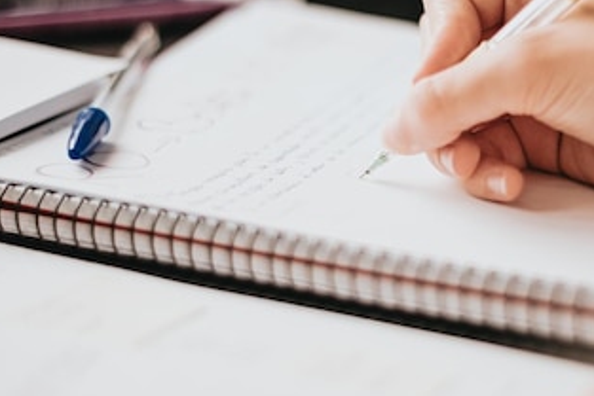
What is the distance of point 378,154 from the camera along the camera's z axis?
0.58 meters

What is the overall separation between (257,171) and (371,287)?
4.0 inches

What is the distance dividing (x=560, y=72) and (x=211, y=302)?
18 cm

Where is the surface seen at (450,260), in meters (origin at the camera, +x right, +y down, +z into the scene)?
(0.06, 0.02, 0.47)

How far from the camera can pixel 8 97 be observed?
0.60 m

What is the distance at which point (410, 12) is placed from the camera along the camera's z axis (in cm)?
85

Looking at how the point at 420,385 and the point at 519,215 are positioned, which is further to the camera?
the point at 519,215

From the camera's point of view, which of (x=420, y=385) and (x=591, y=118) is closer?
(x=420, y=385)

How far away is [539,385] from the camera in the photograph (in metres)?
0.44

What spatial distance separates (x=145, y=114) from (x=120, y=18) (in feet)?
0.65

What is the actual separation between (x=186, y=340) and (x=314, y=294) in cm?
6

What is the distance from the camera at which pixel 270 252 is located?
1.59ft

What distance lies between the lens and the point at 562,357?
46cm

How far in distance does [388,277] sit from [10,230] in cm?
17

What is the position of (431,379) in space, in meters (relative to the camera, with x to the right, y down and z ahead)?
(0.05, 0.06, 0.44)

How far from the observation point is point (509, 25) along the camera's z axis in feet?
1.86

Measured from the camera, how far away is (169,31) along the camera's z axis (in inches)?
32.1

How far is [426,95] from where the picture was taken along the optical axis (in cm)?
53

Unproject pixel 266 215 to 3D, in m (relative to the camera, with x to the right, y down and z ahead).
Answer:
(-0.01, 0.01, 0.50)

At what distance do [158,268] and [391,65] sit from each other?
0.78ft
